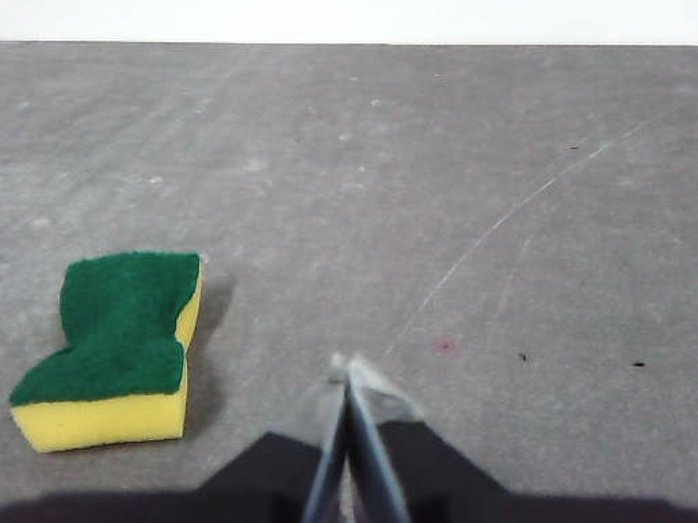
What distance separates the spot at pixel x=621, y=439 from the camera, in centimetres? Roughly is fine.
Approximately 26cm.
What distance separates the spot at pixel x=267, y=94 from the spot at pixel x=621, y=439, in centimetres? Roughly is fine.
Approximately 48cm.
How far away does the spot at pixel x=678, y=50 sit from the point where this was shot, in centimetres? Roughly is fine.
Approximately 68cm.
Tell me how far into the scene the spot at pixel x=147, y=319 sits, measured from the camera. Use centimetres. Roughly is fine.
Approximately 28cm.
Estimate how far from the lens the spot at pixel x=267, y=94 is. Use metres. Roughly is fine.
Approximately 0.62m.
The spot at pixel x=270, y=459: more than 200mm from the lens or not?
No.
